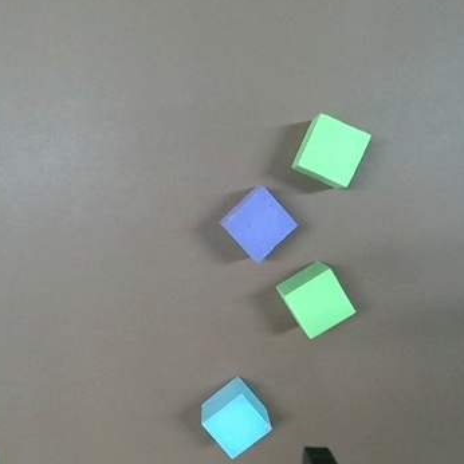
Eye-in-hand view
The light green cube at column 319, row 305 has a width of 6.1 centimetres.
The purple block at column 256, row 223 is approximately 6.2 centimetres in width.
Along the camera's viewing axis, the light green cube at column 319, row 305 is 58.6 centimetres out.
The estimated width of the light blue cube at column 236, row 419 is 6.9 centimetres.
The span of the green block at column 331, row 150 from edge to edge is 6.4 centimetres.
